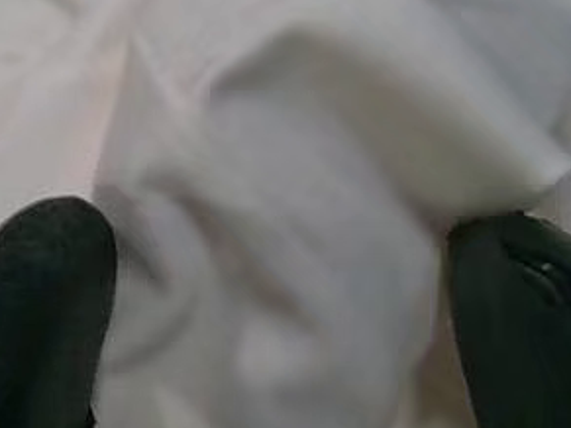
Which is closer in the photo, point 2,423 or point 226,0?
point 2,423

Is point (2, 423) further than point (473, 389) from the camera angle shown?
No

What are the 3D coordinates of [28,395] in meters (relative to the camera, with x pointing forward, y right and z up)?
(0.066, -0.022, -0.015)

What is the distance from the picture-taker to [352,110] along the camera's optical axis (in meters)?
0.093

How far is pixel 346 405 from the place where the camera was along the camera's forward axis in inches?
3.90

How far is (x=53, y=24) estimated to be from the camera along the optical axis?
0.153 metres

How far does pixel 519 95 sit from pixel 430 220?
21 mm

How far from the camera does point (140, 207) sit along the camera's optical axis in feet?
0.317

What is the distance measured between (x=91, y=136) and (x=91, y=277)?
4.8 cm

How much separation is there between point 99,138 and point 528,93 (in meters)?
0.064

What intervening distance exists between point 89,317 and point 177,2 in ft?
0.136

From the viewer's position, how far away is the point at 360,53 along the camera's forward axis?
0.090m

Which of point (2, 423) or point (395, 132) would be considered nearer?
point (2, 423)

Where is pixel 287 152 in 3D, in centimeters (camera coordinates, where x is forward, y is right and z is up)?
(9.3, 0.0, 0.7)

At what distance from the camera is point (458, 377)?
4.29 inches

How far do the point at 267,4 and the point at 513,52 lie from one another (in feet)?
0.111

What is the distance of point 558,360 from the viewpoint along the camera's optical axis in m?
0.076

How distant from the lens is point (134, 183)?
3.80 inches

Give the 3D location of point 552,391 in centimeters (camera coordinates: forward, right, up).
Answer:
(7.7, 2.4, -1.6)

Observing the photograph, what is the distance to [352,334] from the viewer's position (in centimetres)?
9.6

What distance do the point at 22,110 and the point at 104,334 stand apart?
0.190 feet
